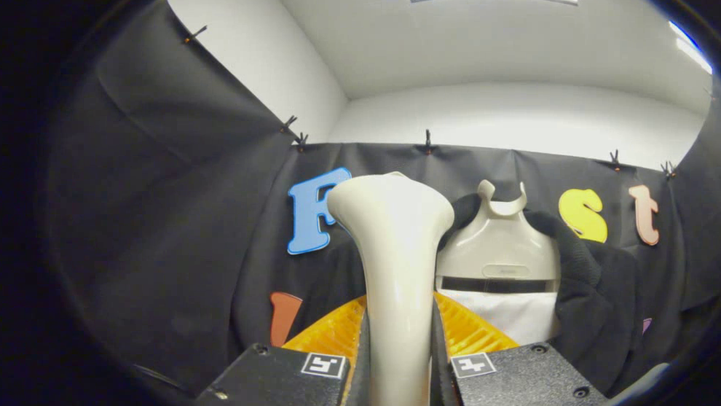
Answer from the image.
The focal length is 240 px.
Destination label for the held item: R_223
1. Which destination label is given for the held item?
The destination label for the held item is R_223.
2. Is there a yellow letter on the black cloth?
Yes, a yellow letter s is on the black cloth.
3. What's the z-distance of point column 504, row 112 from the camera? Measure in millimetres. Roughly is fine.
1121
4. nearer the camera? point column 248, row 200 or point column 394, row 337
point column 394, row 337
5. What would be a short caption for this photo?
Gripper holding a glossy off-white object
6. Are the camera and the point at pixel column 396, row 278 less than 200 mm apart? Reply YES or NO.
YES.
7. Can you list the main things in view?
Gripper, off-white objects, colorful letters, black cloth, clips, white wall
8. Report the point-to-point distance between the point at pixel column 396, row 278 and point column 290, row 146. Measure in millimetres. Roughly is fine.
972
